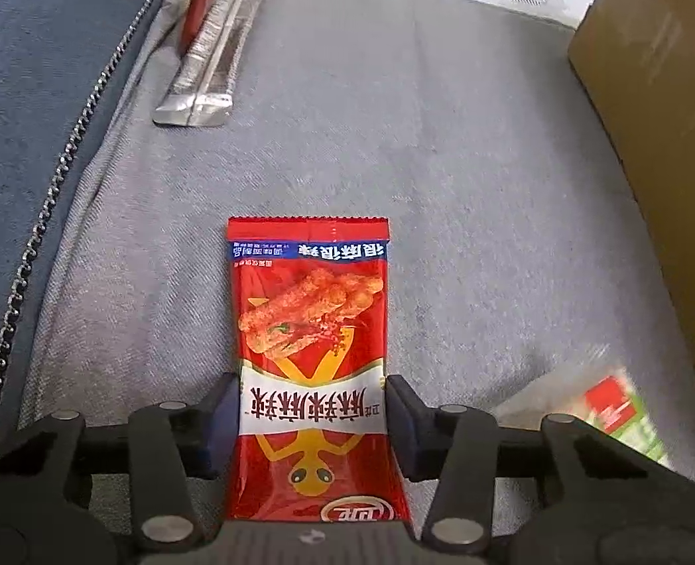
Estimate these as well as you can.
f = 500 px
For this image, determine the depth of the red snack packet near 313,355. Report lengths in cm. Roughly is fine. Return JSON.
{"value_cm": 15}
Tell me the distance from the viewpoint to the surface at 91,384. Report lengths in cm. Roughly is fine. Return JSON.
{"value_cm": 15}
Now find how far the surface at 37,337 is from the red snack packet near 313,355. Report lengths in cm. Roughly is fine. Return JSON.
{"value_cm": 10}
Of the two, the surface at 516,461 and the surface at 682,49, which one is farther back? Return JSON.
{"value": "surface at 682,49"}
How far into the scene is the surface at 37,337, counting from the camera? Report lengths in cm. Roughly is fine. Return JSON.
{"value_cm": 15}
